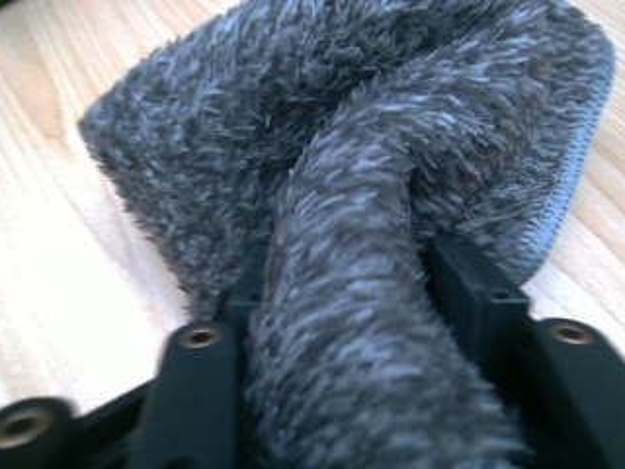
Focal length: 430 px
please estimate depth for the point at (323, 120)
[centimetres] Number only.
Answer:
9.6
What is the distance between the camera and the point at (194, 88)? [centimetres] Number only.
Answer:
9.1
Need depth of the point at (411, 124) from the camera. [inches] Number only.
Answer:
3.4
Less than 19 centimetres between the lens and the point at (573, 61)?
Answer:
Yes.
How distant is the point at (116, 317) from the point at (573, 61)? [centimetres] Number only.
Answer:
13.9
